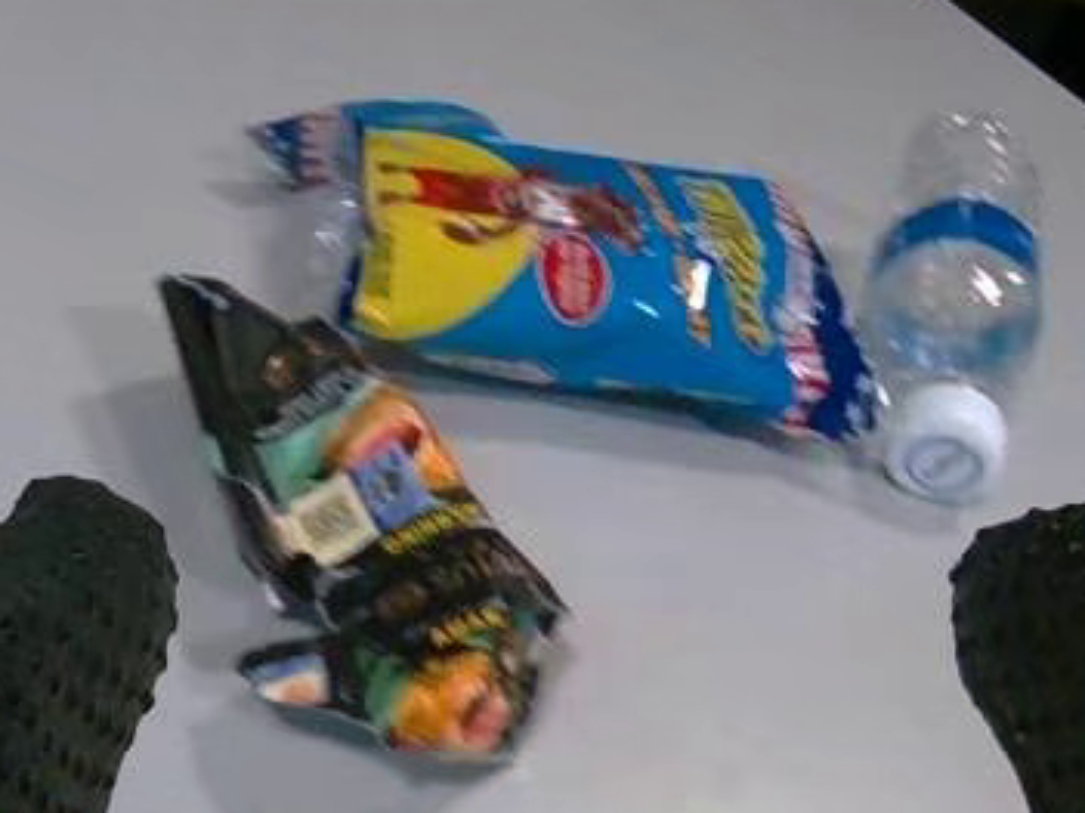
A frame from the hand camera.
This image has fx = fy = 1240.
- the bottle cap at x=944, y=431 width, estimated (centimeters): 3.1
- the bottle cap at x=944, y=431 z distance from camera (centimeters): 32.6
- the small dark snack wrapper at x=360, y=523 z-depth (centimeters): 25.2
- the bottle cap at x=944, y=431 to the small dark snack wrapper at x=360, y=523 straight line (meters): 0.165
